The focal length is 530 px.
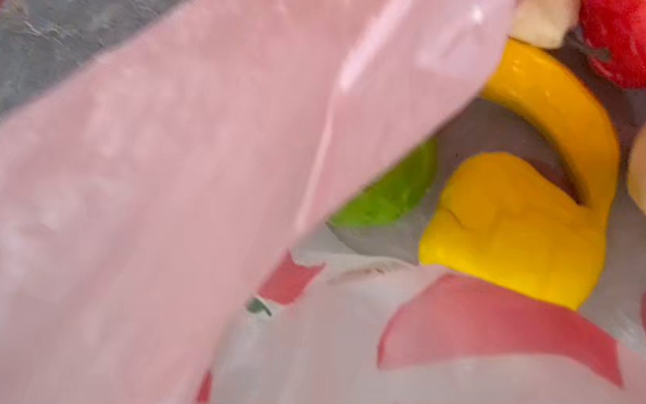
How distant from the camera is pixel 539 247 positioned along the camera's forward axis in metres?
0.201

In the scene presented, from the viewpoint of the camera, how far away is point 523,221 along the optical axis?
0.204 meters

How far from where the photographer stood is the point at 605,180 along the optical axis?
23.0cm

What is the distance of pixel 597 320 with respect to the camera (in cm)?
24.4

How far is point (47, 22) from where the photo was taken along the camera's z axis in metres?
0.359

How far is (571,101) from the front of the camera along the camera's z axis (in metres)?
0.233

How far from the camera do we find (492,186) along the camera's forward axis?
211 millimetres

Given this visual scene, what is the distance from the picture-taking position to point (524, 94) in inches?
9.45

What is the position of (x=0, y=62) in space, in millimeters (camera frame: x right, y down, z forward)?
(-225, -92, 365)

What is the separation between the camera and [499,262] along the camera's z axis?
0.202 m

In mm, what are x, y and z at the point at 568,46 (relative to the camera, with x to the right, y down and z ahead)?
(122, -74, 259)
